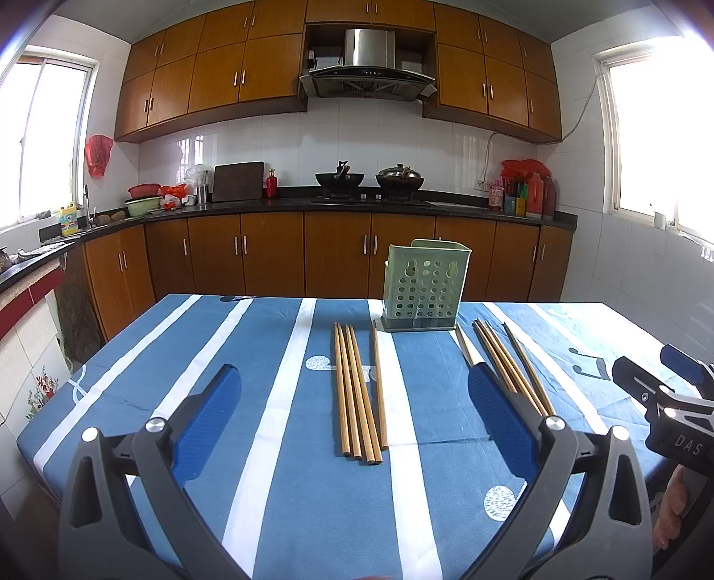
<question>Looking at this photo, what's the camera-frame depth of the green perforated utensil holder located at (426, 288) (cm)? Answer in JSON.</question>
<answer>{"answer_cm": 42.1}</answer>
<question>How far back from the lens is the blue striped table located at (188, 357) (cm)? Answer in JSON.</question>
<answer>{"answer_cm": 33.5}</answer>
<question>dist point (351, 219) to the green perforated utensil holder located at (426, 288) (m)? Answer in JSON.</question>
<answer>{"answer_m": 1.135}</answer>
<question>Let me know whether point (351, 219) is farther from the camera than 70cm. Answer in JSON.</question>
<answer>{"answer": true}</answer>
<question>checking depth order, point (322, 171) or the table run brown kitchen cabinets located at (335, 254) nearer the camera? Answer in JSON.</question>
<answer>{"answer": "table run brown kitchen cabinets located at (335, 254)"}</answer>
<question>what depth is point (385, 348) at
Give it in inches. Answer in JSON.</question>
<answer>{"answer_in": 15.6}</answer>
